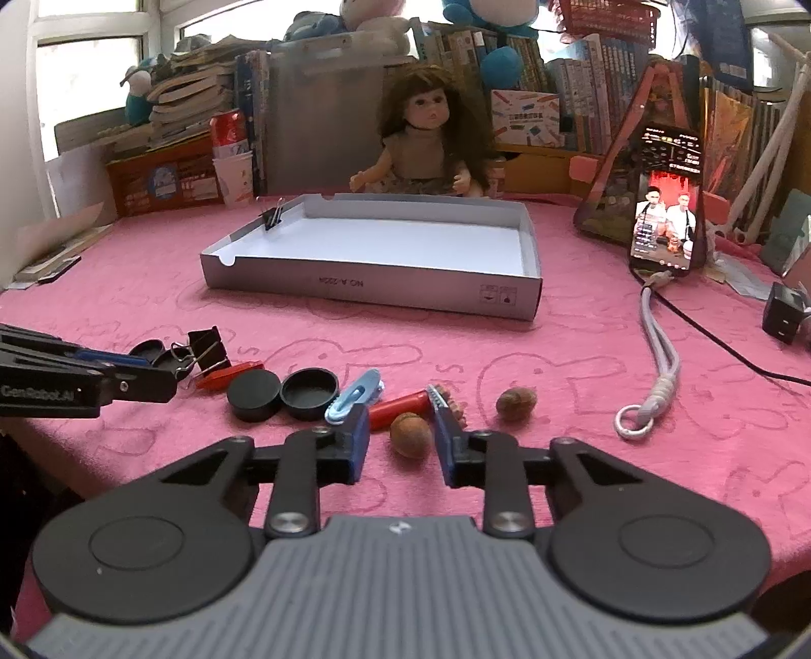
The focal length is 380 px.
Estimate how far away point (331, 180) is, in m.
0.650
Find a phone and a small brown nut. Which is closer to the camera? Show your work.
Phone: pixel (668, 197), depth ~ 32.3 cm
Small brown nut: pixel (516, 403), depth ~ 18.7 cm
Comparison: 18.7 < 32.3
Closer to the camera: small brown nut
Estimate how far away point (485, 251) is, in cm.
39.3
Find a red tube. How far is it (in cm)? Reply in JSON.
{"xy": [384, 412], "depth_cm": 19.1}
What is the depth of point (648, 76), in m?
0.296
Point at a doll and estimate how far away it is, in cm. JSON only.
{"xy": [437, 147], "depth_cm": 52.7}
